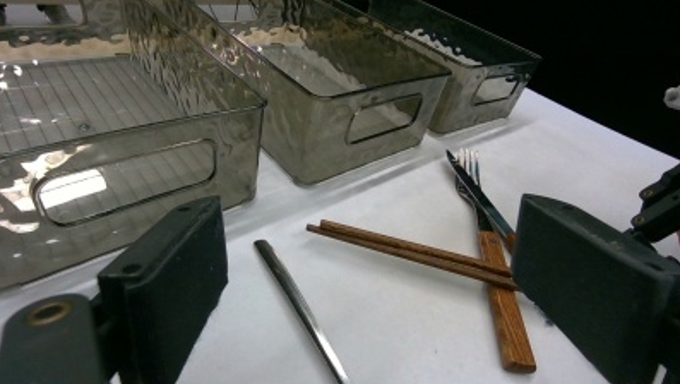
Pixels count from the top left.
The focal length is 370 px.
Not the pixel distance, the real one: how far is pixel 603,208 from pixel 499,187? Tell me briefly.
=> Straight line: 107 millimetres.
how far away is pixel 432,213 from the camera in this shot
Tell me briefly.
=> Close to 292 millimetres.
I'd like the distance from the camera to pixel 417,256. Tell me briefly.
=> About 238 millimetres.
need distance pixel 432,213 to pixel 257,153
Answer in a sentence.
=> It's about 143 millimetres.
